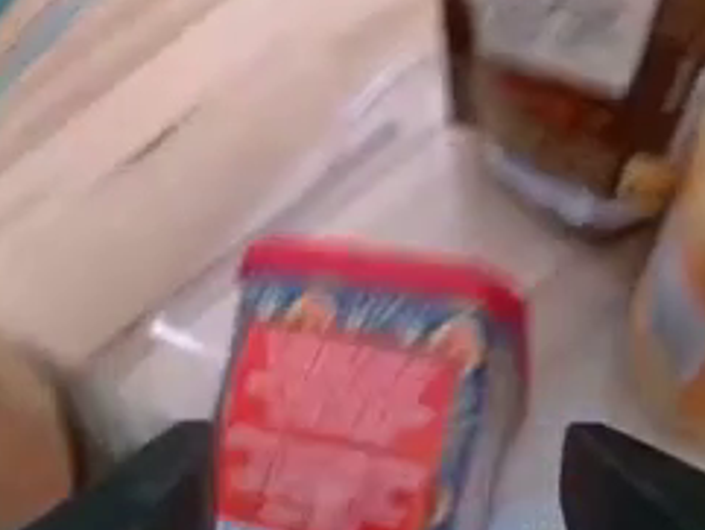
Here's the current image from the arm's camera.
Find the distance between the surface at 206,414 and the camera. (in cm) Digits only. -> 21.6
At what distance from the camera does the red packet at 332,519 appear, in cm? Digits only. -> 13.4
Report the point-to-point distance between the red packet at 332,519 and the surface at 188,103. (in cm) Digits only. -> 14.1
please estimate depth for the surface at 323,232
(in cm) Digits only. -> 22.7
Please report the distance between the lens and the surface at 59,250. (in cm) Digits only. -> 23.6
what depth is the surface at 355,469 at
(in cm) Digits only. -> 13.5
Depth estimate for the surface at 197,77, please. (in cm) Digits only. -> 24.7
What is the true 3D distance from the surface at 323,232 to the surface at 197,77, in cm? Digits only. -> 5.6
